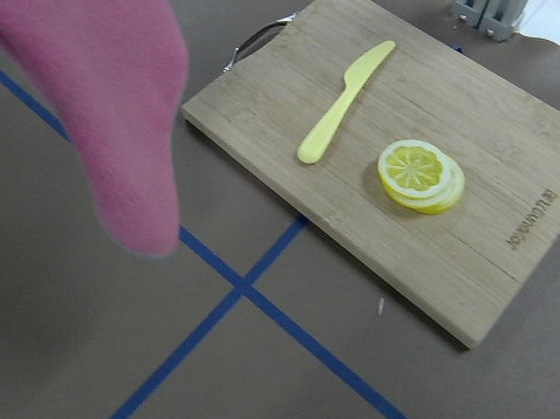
> Report the depth value at point (22, 321). Reply in plain English.
Point (22, 321) appears at a camera distance of 0.434 meters.
> Point (220, 284) or point (489, 86), which one's closer? Reply in plain English.
Between point (489, 86) and point (220, 284), the lens is nearest to point (220, 284).
> Does the gap between the lens and point (461, 248) exceed 0.96 meters?
no
> Estimate depth: point (492, 286). Reply in plain English.
In camera coordinates, point (492, 286) has a depth of 0.430 meters.
